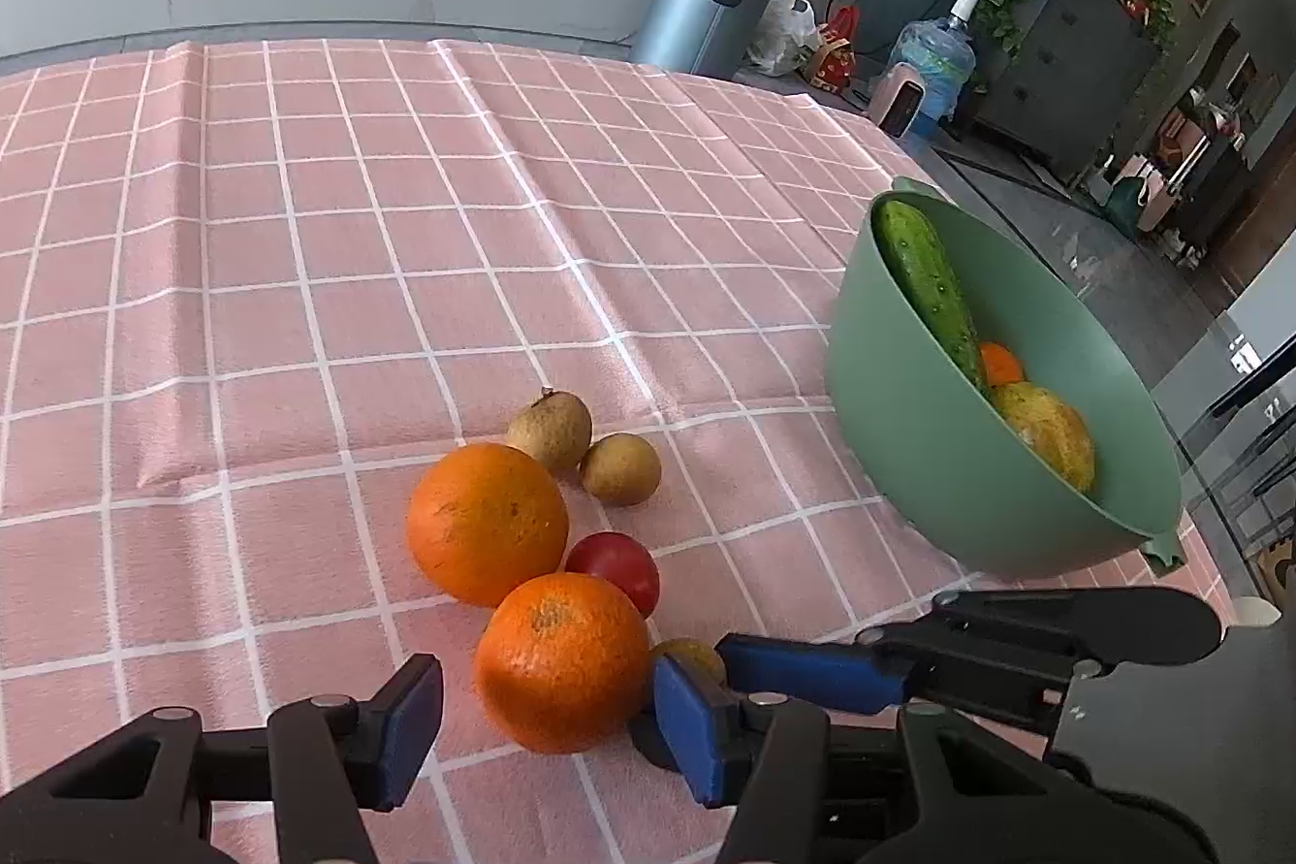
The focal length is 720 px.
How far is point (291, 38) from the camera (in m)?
1.20
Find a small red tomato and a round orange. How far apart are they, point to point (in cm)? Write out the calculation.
Small red tomato: pixel (607, 554), depth: about 20.2 cm
Round orange: pixel (484, 515), depth: about 18.2 cm
Offset in the image plane: about 3.5 cm
Depth offset = 20.2 - 18.2 = 2.0 cm
Distance = sqrt(offset in the image plane^2 + depth offset^2) = sqrt(3.5^2 + 2.0^2) = 4.0 cm
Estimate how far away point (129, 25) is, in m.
1.07
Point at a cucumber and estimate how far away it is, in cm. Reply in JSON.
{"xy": [909, 243], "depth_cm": 25.7}
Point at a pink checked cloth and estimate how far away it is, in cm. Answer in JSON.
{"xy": [128, 348], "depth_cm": 21.8}
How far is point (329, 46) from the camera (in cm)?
37.8
